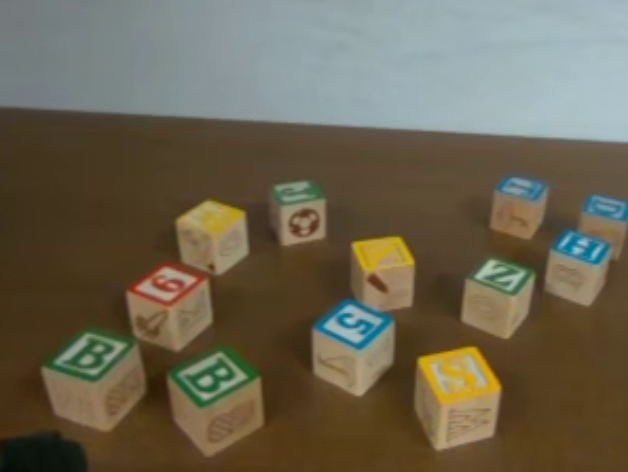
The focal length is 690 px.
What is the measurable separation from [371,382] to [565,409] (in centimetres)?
9.7

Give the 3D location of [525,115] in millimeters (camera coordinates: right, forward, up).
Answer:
(188, 591, 108)

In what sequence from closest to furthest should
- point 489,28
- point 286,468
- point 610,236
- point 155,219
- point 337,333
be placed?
1. point 286,468
2. point 337,333
3. point 610,236
4. point 155,219
5. point 489,28

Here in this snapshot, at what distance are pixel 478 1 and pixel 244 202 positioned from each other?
253 millimetres

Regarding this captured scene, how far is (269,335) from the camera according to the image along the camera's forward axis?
0.38m

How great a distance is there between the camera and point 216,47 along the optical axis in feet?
1.99

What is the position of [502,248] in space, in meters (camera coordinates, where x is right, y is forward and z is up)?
(0.126, 0.446, -0.008)

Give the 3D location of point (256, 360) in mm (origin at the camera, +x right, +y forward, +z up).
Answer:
(-28, 365, -64)

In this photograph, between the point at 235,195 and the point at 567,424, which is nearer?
the point at 567,424

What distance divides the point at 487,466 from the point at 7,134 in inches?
19.43

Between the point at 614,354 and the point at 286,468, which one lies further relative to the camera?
the point at 614,354

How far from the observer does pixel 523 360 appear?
1.166ft

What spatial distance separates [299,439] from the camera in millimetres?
319

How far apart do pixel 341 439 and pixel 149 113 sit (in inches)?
16.56

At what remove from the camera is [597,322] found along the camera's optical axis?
37.8 centimetres

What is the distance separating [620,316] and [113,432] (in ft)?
0.91

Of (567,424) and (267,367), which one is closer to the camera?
(567,424)

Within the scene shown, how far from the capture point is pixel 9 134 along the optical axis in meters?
0.61

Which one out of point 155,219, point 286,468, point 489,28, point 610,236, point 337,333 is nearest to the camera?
point 286,468

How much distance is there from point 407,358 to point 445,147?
0.898 ft

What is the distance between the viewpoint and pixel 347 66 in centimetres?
59.6

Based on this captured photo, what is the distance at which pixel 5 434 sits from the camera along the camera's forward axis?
1.089 ft

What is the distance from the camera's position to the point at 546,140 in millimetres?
594
